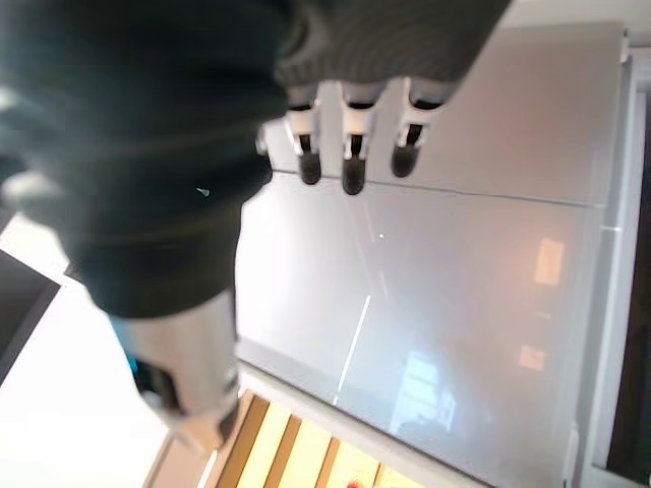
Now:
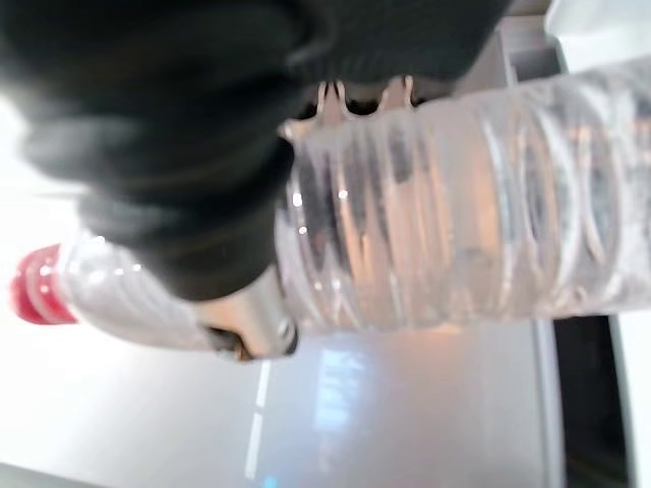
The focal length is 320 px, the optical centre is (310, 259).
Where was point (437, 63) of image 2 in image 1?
on the gripper
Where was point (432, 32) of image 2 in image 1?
on the gripper
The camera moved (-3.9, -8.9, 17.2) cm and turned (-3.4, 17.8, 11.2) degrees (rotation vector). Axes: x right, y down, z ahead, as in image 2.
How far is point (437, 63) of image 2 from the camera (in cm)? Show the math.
In image 1: it moves with the camera, so can't triangulate
Estimated depth ≈ 6.3 cm
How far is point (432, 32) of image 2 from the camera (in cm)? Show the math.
In image 1: it moves with the camera, so can't triangulate
Estimated depth ≈ 5.5 cm
